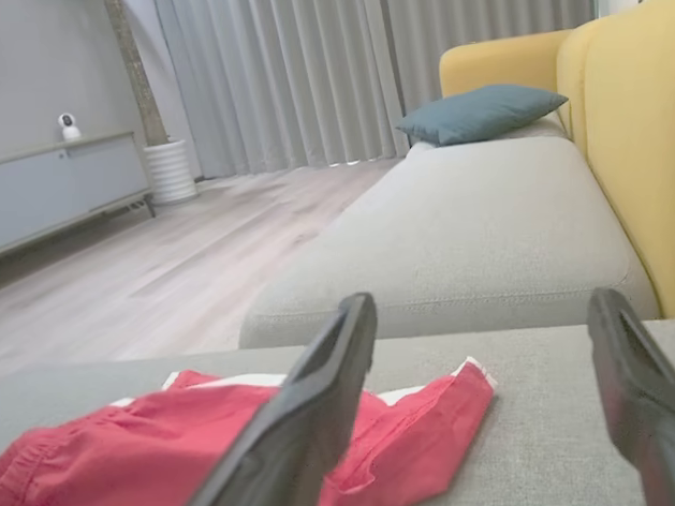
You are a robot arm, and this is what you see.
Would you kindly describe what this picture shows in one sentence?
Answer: It shows a living room seen from between two dark gripper fingers, with a reddish-pink garment with white trim on a grey seat, a sofa with a yellow back, grey curtains, a low cabinet and a white plant pot.
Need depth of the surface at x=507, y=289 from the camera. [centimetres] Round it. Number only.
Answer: 62
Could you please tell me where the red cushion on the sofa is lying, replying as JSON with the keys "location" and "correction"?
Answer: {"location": "at the far end of the sofa seat", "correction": "the cushion is blue-green, not red"}
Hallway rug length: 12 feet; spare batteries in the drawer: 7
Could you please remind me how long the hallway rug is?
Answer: It is 12 feet long.
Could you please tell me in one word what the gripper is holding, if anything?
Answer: Nothing
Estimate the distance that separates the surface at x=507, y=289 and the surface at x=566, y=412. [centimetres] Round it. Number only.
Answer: 32
